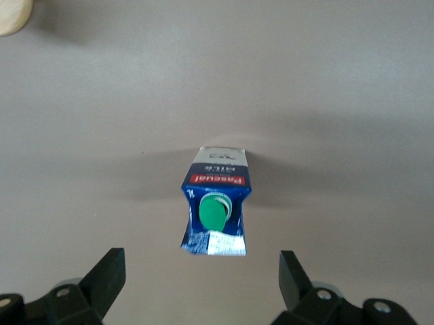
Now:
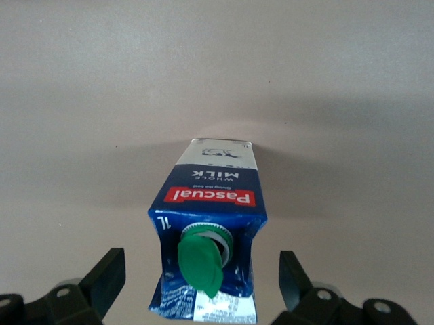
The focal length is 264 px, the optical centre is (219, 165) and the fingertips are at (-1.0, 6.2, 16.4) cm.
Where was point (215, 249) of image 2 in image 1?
[221, 206]
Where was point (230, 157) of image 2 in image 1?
[229, 158]
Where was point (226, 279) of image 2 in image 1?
[227, 227]
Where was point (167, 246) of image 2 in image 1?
[193, 207]
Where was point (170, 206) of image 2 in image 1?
[194, 184]
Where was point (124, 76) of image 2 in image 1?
[151, 101]
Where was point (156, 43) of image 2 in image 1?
[175, 78]
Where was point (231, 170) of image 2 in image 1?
[230, 166]
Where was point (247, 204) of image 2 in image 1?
[240, 183]
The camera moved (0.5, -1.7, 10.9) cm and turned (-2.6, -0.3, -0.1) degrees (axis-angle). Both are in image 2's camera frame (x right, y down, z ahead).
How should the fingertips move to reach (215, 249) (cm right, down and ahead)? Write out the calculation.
Match in image 1: (221, 206)
Lens distortion: small
Corrected for the turn = (221, 206) rotated by (2.6, 0.3, 0.1) degrees = (222, 194)
Parallax in y = 194 − 249 = -55 px
Pixels from centre = 194 − 165 = 29 px
Depth = (focal length × move down − pixels from centre × move ahead) ÷ parallax = (264 × (-1.7) − 29 × 10.9) ÷ (-55) = (-448.8 − 316.1) ÷ (-55) = -764.9 ÷ (-55) = 13.9 cm
Right of the camera = (x − centre x) × depth ÷ focal length = (215 − 219) × 13.9 ÷ 264 = -0.2 cm
Down from the camera = (y − centre y) × depth ÷ focal length = (249 − 165) × 13.9 ÷ 264 = 4.4 cm
From the fingertips = (right, down, depth) − fingertips = (-0.2, 4.4, 13.9) − (-1.0, 6.2, 16.4) = (0.8, -1.8, -2.5) cm
Between the fingers? no
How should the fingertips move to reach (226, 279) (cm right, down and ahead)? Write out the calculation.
Match in image 1: (227, 227)
Lens distortion: small
Corrected for the turn = (227, 227) rotated by (2.6, 0.3, 0.1) degrees = (228, 215)
Parallax in y = 215 − 279 = -64 px
Pixels from centre = 215 − 165 = 50 px
Depth = (focal length × move down − pixels from centre × move ahead) ÷ parallax = (264 × (-1.7) − 50 × 10.9) ÷ (-64) = (-448.8 − 545) ÷ (-64) = -993.8 ÷ (-64) = 15.5 cm
Right of the camera = (x − centre x) × depth ÷ focal length = (226 − 219) × 15.5 ÷ 264 = 0.4 cm
Down from the camera = (y − centre y) × depth ÷ focal length = (279 − 165) × 15.5 ÷ 264 = 6.7 cm
From the fingertips = (right, down, depth) − fingertips = (0.4, 6.7, 15.5) − (-1.0, 6.2, 16.4) = (1.4, 0.5, -0.9) cm
Between the fingers? yes
